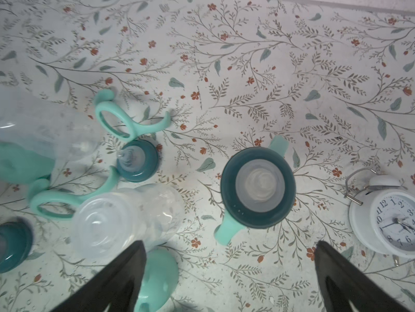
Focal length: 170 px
(1) aligned with the collared bottle at (258, 186) within 2in? True or false?
Solution: True.
(2) Operator check: the white alarm clock at (393, 224) left or right of TCP?
Solution: right
(3) How far must you still advance to be level with the collared bottle at (258, 186) (inches)? Leave out the unit.
Solution: 1.9
